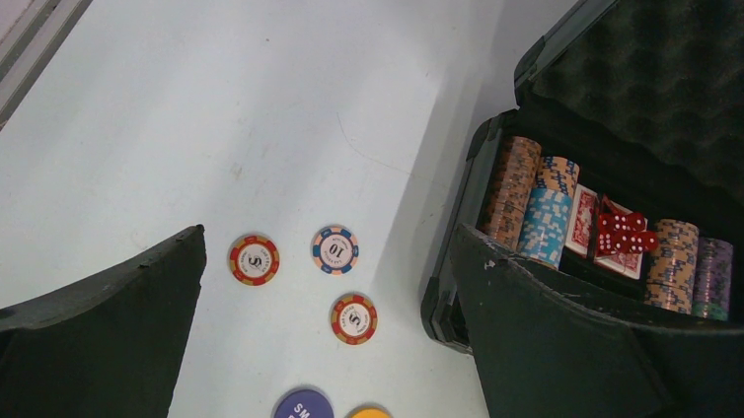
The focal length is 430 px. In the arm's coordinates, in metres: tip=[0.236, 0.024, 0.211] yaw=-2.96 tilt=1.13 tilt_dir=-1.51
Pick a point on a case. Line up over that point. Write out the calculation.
Case: pixel (631, 75)
Where the gripper would land: (266, 264)
Offset right in the picture ≈ 0.282 m
Offset up in the picture ≈ 0.151 m
Picture right, in the arm's axes = (cos(yaw), sin(yaw)) = (cos(-2.96), sin(-2.96)) = (-0.984, -0.181)
Picture up, in the arm's axes = (-sin(yaw), cos(yaw)) = (0.181, -0.984)
Move = offset right × picture right + offset up × picture up = 0.282 × (-0.984, -0.181) + 0.151 × (0.181, -0.984) = (-0.250, -0.200) m
Goal = tip + move = (0.236, 0.024) + (-0.250, -0.200) = (-0.014, -0.176) m
Distance to move = √((-0.250)² + (-0.200)²) = 0.320 m
Lined up to begin with (within 0.02 m)? 0.320 ≥ 0.02, so no
